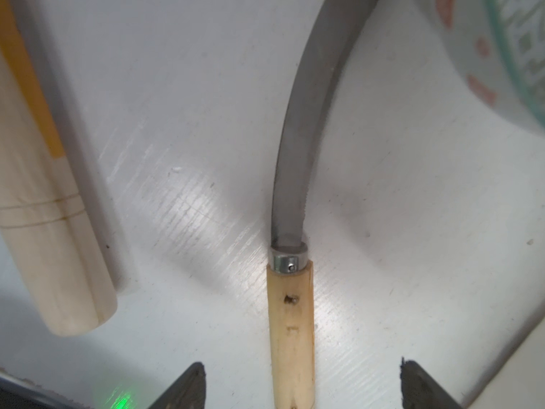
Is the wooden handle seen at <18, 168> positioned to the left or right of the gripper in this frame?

Pretty sure it's left.

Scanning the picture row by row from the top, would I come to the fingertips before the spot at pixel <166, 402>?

Yes.

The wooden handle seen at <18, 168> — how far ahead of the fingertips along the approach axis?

About 14 mm, forward only.

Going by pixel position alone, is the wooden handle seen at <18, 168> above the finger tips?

Yes.

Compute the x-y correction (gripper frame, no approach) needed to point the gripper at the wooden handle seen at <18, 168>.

Move the gripper 86 mm left and 69 mm up.

